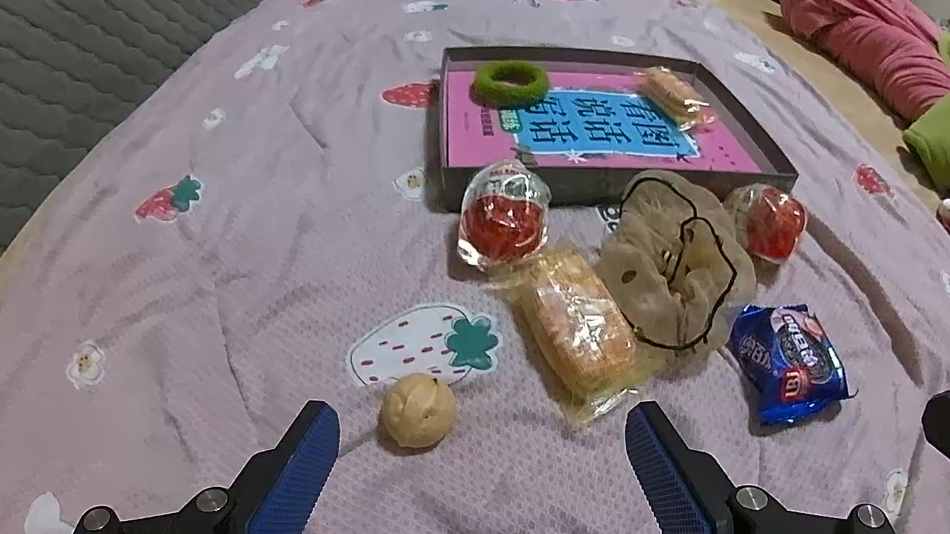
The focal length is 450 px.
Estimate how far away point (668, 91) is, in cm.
39.7
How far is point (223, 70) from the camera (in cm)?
47.2
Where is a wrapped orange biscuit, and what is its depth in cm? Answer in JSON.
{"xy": [670, 92], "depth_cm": 39.6}
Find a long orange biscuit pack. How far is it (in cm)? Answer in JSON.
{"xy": [577, 334], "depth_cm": 21.4}
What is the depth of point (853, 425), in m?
0.186
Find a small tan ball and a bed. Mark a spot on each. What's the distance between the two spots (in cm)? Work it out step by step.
Small tan ball: pixel (416, 412), depth ≈ 19.1 cm
Bed: pixel (152, 298), depth ≈ 24.2 cm
Offset in the image plane ≈ 20.1 cm
Depth offset = 24.2 − 19.1 = 5.1 cm
Straight-line distance = √(offset in the image plane² + depth offset²) = √(20.1² + 5.1²) = 20.7 cm
